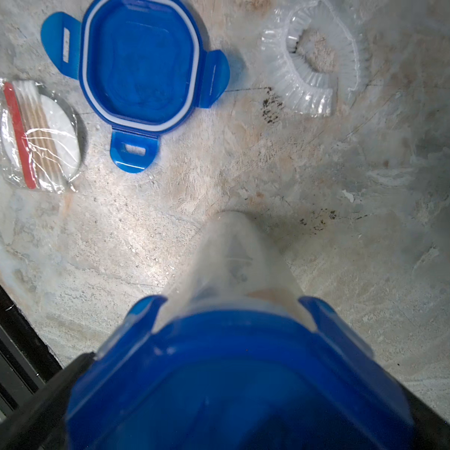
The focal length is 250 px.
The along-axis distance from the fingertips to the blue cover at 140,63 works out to 138 mm.
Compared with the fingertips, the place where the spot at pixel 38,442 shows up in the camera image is lower.
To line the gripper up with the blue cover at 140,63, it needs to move 54 mm left.
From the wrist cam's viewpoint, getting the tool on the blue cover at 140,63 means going up.
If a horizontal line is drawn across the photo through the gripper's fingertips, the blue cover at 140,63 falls above it.
